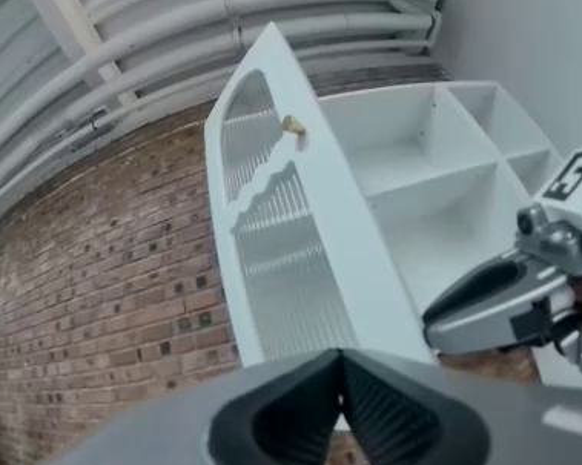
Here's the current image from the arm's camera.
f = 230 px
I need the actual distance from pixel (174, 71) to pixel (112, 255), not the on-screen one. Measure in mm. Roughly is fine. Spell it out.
eight hundred twenty-six millimetres
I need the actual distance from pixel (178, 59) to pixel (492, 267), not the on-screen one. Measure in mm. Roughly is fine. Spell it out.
one thousand two hundred nineteen millimetres
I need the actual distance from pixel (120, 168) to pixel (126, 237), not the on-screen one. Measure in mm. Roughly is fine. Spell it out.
three hundred ninety-eight millimetres
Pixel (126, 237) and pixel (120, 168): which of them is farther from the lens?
pixel (120, 168)
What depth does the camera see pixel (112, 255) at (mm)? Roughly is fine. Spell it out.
eight hundred fourteen millimetres
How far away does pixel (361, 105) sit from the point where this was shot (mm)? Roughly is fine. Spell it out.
five hundred ninety-three millimetres
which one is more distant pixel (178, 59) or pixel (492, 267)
pixel (178, 59)
